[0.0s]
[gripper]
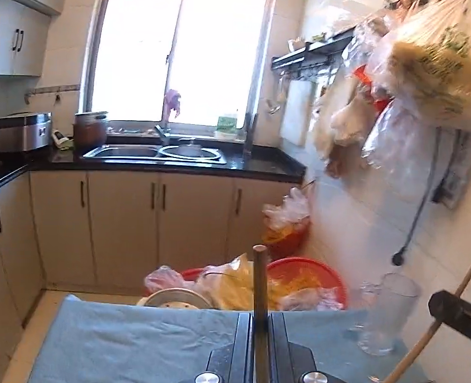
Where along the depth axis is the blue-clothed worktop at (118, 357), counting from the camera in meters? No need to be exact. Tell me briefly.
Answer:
Close to 0.4 meters.
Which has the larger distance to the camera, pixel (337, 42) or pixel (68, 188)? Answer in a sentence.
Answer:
The more distant is pixel (68, 188).
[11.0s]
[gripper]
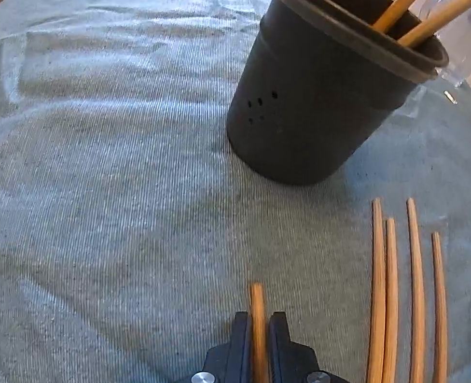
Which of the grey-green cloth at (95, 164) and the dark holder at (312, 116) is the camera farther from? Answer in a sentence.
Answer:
The grey-green cloth is further away.
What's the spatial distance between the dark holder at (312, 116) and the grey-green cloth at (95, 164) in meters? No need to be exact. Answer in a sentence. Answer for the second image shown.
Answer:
They're about 0.1 meters apart.
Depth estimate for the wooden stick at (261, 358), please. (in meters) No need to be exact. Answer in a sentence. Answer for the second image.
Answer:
The camera is 0.1 meters from the wooden stick at (261, 358).
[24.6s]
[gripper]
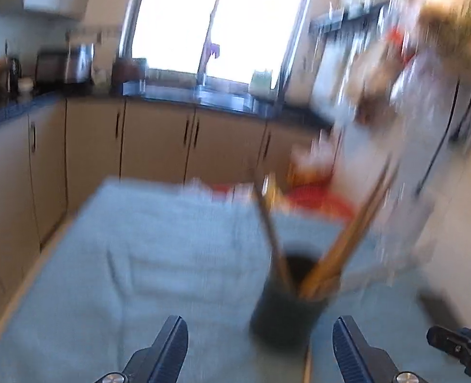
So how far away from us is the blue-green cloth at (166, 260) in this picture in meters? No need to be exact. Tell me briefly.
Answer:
Looks like 0.4 meters.
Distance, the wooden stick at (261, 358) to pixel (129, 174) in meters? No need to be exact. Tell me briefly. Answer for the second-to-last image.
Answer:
Close to 0.1 meters.
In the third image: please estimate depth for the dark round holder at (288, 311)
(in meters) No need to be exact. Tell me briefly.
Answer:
About 0.3 meters.
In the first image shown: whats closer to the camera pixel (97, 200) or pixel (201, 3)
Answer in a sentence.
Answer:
Pixel (97, 200) is nearer the lens.
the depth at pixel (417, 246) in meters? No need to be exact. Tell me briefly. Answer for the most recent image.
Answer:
Around 0.7 meters.
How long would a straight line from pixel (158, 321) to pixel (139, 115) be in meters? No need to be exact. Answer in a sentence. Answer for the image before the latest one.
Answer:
I'd say 0.1 meters.
